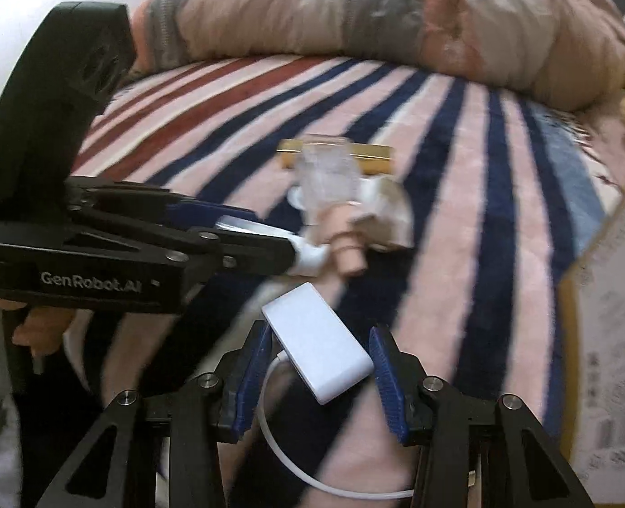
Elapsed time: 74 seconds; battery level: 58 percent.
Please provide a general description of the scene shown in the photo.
A white rectangular device with an attached cable is held between the blue-padded jaws of a black gripper. Another black gripper, marked GenRobot.AI, reaches in from the left, near a cluster of small items that includes a gold-coloured bar and a clear piece. Striped fabric lies beneath them, with bunched fabric behind and part of a box at the right edge.

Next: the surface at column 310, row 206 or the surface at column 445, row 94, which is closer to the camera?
surface at column 310, row 206

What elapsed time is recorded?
74 seconds.

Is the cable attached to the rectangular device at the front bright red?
No, the cable attached to the device is white.

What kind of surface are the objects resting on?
A striped fabric, resembling bedding.

